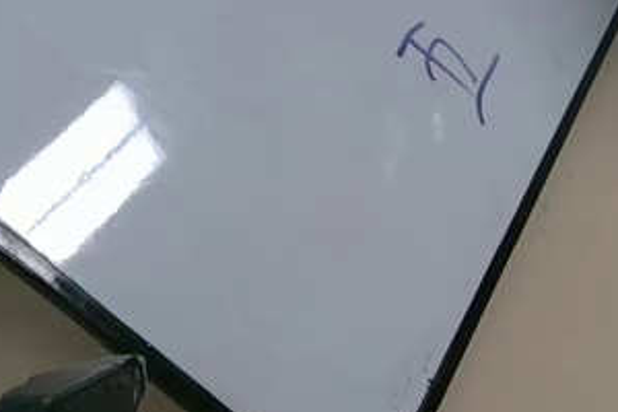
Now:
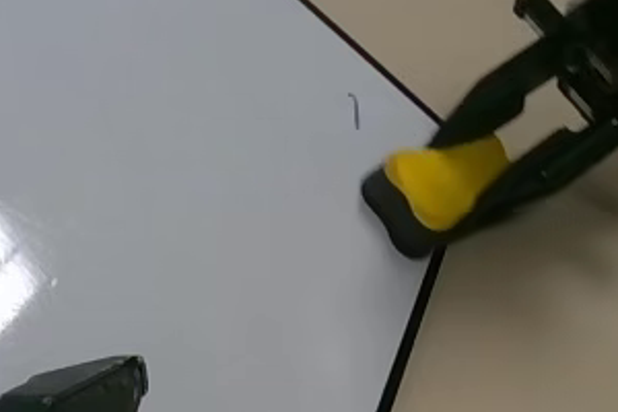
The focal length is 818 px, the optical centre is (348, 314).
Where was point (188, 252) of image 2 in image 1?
[350, 22]
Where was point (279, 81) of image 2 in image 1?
out of view
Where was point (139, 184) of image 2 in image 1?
out of view
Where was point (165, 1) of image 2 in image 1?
out of view
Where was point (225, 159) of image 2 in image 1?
out of view
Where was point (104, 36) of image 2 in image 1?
out of view
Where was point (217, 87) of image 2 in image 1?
out of view
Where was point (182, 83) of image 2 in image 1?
out of view
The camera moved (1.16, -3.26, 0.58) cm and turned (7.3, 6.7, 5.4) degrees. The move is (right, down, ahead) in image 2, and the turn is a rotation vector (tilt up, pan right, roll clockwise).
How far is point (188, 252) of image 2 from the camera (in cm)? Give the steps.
In image 1: (350, 22)
Lens distortion: small
Corrected for the turn = (350, 22) rotated by (-7.3, -6.7, -5.4) degrees = (234, 139)
Shift in y = 139 − 252 = -113 px
Pixels from centre = 139 − 314 = -175 px
Depth = (focal length × move down − pixels from centre × move ahead) / shift = (818 × (-3.26) − (-175) × 0.58) / (-113) = (-2666.68 − (-101.5)) / (-113) = -2565.18 / (-113) = 22.7 cm
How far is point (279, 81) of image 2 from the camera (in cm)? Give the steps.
In image 1: out of view, so can't triangulate
Depth ≈ 28.6 cm
